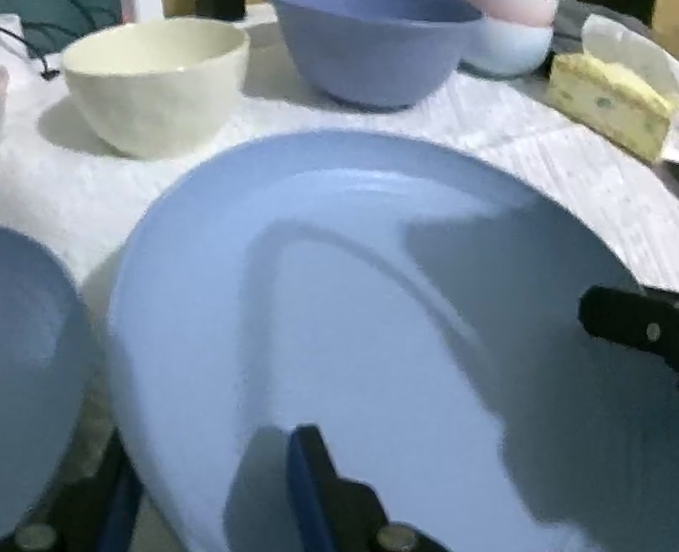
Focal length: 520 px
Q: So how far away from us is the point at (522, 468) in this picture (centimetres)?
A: 15.4
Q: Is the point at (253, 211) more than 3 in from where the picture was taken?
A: yes
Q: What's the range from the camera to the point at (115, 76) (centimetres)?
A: 23.9
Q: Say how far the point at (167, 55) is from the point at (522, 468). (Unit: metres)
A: 0.336
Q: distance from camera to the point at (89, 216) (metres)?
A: 0.250
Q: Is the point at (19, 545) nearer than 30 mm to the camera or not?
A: no
